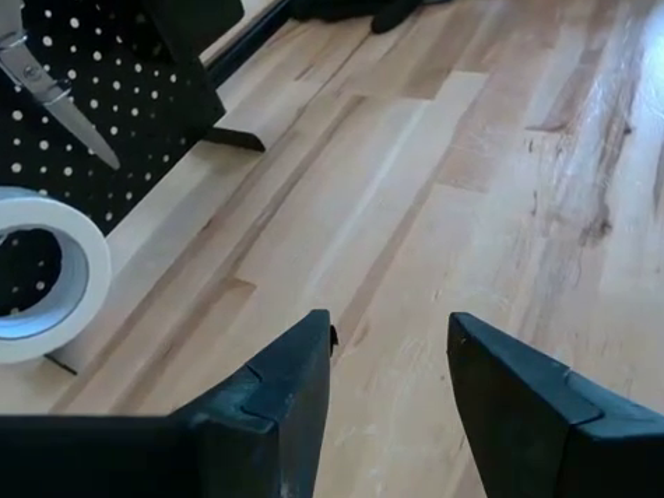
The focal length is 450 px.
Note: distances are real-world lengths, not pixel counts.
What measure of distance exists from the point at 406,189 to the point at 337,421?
19.6 centimetres

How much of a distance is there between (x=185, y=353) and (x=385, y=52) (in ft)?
1.32

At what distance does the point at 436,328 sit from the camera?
0.29 m

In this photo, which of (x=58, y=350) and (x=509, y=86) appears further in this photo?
(x=509, y=86)

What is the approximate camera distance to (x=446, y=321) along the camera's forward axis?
0.955 feet

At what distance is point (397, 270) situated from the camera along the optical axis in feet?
1.07

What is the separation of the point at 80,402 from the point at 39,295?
8.9 cm

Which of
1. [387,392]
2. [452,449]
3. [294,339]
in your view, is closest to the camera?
[294,339]

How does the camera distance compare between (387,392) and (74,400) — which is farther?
(74,400)

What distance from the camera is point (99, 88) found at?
1.185ft

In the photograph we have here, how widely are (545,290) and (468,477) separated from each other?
0.418ft

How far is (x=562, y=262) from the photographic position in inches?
11.75

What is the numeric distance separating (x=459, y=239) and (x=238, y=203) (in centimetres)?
20.0

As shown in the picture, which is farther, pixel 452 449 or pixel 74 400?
pixel 74 400

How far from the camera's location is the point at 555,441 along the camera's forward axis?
0.194ft

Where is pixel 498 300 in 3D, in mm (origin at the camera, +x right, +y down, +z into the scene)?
(108, 33, 292)

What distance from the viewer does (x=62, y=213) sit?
1.011 feet

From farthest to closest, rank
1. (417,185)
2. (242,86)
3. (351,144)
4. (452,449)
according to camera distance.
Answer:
(242,86), (351,144), (417,185), (452,449)

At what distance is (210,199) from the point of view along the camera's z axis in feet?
1.40

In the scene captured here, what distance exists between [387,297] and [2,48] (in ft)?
0.92

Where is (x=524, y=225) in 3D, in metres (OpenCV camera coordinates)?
(0.139, -0.017, 0.325)

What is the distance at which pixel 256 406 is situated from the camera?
0.205 ft

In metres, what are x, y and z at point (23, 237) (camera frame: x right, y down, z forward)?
(-0.220, -0.008, 0.322)
